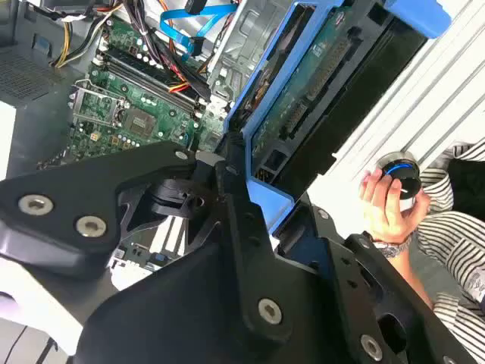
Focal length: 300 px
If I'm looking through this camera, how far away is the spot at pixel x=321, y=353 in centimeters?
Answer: 6.4
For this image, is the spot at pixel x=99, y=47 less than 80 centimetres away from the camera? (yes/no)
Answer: yes
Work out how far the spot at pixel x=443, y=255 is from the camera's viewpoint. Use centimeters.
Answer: 76.7
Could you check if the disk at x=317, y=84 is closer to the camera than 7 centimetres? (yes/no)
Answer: no
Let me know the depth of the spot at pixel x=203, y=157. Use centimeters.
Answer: 12.4
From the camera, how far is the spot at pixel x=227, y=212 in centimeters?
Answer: 8.6
